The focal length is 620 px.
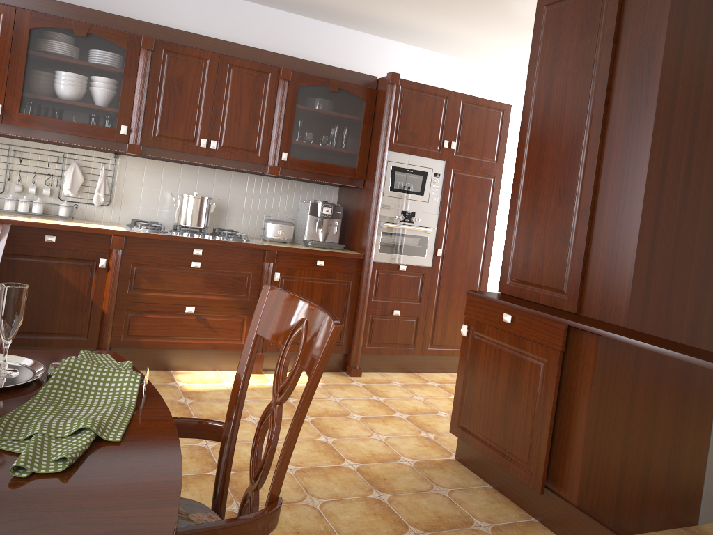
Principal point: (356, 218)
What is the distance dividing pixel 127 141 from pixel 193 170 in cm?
67

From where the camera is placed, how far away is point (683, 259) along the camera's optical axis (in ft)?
7.81

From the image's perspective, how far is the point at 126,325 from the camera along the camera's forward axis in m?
3.55

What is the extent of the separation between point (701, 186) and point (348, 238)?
2.47 metres

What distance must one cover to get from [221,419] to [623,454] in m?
1.80

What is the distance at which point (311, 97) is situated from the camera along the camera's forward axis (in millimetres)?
4049

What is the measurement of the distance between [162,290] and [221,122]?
3.55 ft

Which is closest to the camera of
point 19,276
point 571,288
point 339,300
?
point 571,288

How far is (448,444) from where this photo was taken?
3.07 meters

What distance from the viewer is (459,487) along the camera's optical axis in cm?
259

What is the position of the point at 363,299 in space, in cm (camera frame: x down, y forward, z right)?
(54, 409, 5)

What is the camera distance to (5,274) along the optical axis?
3.27 meters

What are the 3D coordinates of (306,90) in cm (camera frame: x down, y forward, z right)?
(-83, 403, -33)

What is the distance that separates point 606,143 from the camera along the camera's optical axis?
2456 millimetres

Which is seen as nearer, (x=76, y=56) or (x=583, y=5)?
(x=583, y=5)

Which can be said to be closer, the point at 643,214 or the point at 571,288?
the point at 643,214

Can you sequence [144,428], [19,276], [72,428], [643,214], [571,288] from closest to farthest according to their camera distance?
1. [72,428]
2. [144,428]
3. [643,214]
4. [571,288]
5. [19,276]

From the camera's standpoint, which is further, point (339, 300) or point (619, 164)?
point (339, 300)

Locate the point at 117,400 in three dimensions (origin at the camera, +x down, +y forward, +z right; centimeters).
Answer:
(28, 93, -36)

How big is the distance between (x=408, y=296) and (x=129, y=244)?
74.3 inches

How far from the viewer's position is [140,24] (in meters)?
3.60

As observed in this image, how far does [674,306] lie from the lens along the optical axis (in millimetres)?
2376

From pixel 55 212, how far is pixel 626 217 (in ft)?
10.8
